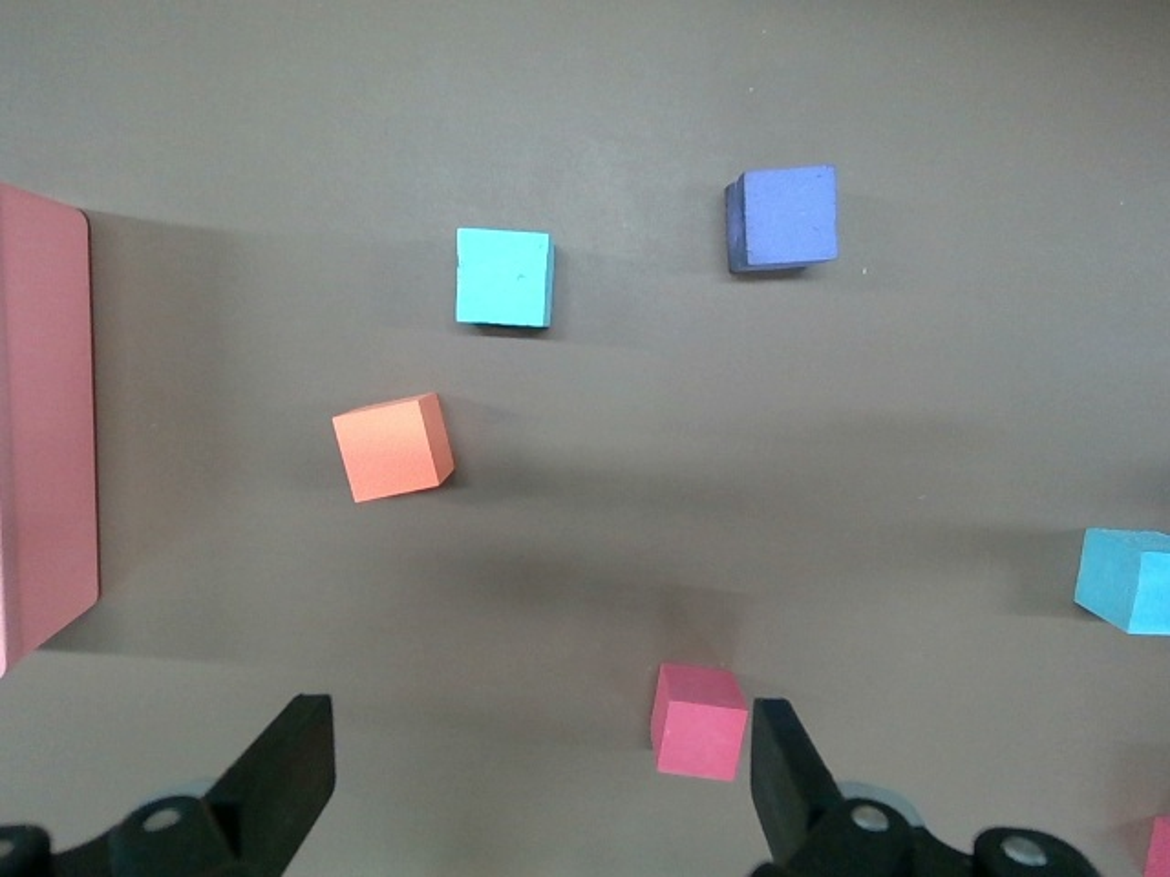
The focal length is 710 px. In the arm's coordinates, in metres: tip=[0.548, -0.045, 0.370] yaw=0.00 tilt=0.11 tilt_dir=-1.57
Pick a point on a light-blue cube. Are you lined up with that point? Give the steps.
Light-blue cube: pixel (505, 265)
Going straight down, the gripper lands at: (576, 429)
Gap right in the image ≈ -0.042 m
Gap up in the image ≈ 0.118 m
Image right, in the arm's axes = (cos(yaw), sin(yaw)) = (cos(0.00), sin(0.00)) = (1.000, 0.000)
Image up, in the arm's axes = (-sin(yaw), cos(yaw)) = (0.000, 1.000)
Move = gap right × image right + gap up × image up = -0.042 × (1.000, 0.000) + 0.118 × (0.000, 1.000) = (-0.042, 0.118) m
Goal = tip + move = (0.548, -0.045) + (-0.042, 0.118) = (0.506, 0.073) m
Length of the move = √((-0.042)² + 0.118²) = 0.125 m
Lined up (within 0.02 m)? 0.125 ≥ 0.02, so no
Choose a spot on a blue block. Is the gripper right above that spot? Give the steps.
Blue block: pixel (781, 209)
Going straight down, the gripper lands at: (576, 429)
Gap right in the image ≈ 0.134 m
Gap up in the image ≈ 0.149 m
Image right, in the arm's axes = (cos(yaw), sin(yaw)) = (cos(0.00), sin(0.00)) = (1.000, 0.000)
Image up, in the arm's axes = (-sin(yaw), cos(yaw)) = (0.000, 1.000)
Move = gap right × image right + gap up × image up = 0.134 × (1.000, 0.000) + 0.149 × (0.000, 1.000) = (0.134, 0.149) m
Goal = tip + move = (0.548, -0.045) + (0.134, 0.149) = (0.682, 0.104) m
Length of the move = √(0.134² + 0.149²) = 0.200 m
Lined up (within 0.02 m)? 0.200 ≥ 0.02, so no
